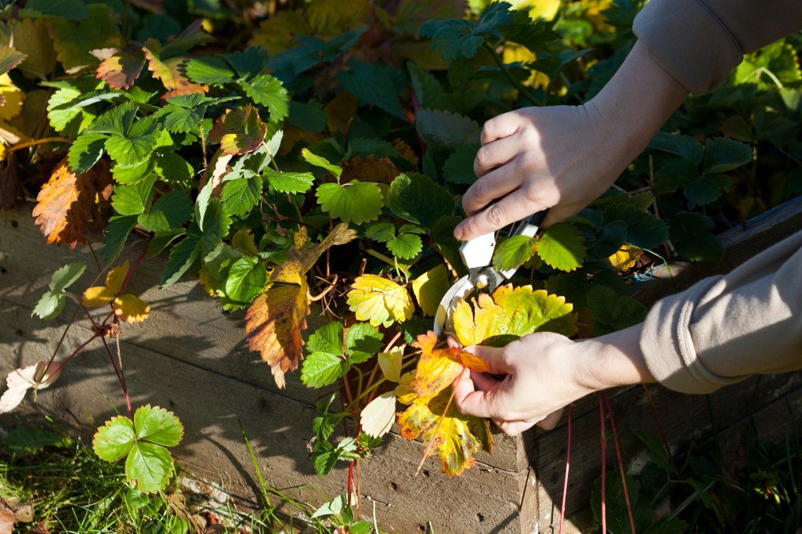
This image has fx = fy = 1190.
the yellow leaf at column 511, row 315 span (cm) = 9.4
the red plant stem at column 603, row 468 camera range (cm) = 96.7
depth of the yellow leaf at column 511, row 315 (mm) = 941
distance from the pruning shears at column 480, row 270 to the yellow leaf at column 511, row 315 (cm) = 4.6
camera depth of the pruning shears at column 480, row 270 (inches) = 37.6
